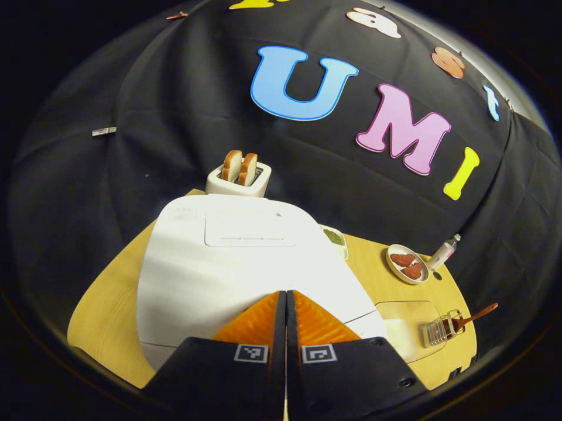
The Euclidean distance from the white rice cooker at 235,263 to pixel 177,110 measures 62 centimetres.
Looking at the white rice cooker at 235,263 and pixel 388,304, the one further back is pixel 388,304.
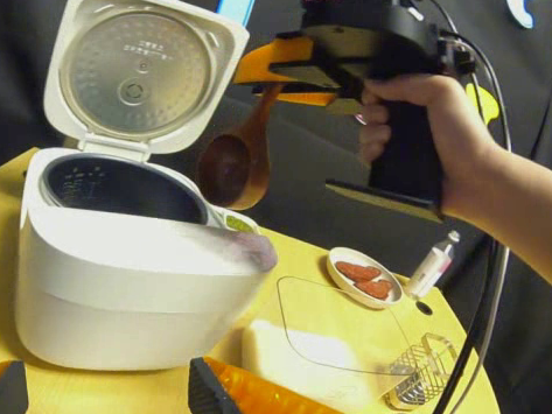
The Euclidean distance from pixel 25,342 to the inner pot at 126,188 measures 29 centimetres.
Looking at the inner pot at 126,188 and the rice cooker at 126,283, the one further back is the inner pot.
